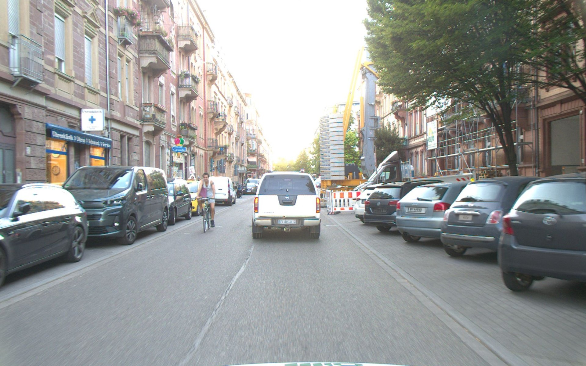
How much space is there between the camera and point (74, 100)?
18042 millimetres

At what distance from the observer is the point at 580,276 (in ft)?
18.4

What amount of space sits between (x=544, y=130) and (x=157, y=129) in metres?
20.6

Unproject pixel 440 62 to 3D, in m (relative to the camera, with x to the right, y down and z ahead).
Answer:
(3.94, -3.09, 13.57)

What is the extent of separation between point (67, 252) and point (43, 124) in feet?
27.2

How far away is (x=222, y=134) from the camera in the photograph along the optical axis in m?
59.0

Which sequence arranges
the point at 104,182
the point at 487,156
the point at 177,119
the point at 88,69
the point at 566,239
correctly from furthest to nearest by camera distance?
1. the point at 177,119
2. the point at 487,156
3. the point at 88,69
4. the point at 104,182
5. the point at 566,239

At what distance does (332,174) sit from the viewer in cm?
3223

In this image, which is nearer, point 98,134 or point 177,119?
point 98,134

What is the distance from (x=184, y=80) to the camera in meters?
35.9

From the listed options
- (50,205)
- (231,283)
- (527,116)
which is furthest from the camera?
(527,116)

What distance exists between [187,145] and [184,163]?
1856mm

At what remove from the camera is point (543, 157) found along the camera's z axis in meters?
23.4

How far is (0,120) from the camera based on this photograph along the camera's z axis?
47.0 ft

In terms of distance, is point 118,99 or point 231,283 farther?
point 118,99

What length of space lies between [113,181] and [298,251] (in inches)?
264

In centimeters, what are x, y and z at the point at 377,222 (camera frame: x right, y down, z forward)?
(233, 117, 1436)

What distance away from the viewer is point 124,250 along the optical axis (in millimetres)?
10773

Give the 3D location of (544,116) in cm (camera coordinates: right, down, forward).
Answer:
(1164, -289, 2328)

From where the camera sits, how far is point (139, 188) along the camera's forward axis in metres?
12.4

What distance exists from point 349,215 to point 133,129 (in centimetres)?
1154

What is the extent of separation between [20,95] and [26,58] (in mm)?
1141
